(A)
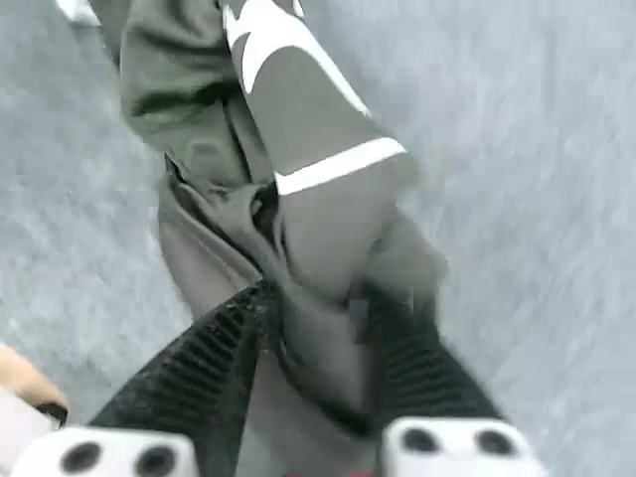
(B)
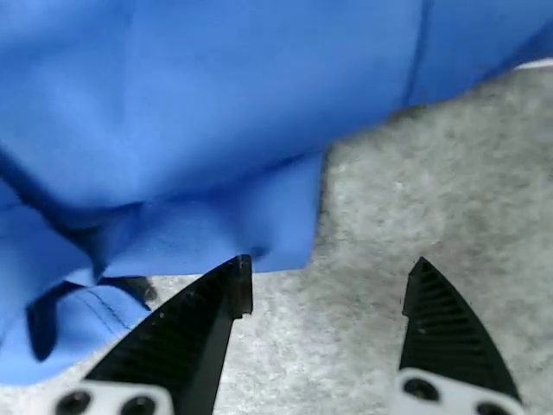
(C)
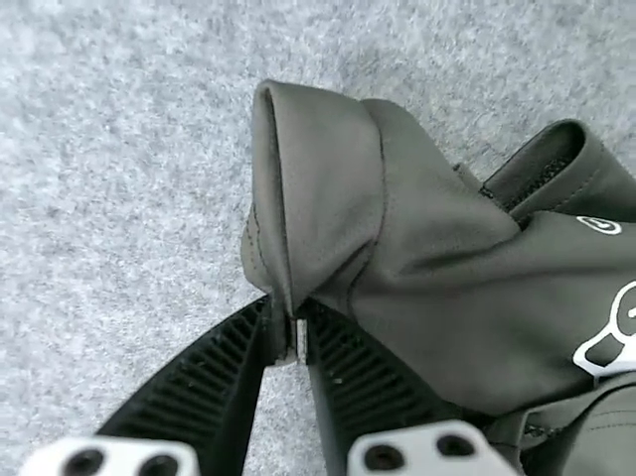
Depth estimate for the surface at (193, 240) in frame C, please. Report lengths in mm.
~170 mm
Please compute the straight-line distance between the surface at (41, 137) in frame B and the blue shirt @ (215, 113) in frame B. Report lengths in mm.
~54 mm
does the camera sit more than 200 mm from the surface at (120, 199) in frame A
yes
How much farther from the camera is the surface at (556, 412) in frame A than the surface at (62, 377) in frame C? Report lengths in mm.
155 mm
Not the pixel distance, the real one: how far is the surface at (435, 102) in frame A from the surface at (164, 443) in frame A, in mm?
~237 mm
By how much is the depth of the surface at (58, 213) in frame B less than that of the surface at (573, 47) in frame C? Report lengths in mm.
27 mm
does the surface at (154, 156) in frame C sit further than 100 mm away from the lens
yes
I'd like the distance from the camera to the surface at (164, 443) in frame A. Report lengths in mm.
~74 mm
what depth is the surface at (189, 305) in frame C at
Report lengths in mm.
~178 mm
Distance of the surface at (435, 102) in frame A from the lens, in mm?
~262 mm
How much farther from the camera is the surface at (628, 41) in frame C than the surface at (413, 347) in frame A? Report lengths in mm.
54 mm
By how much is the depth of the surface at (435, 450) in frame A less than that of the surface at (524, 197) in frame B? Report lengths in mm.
64 mm
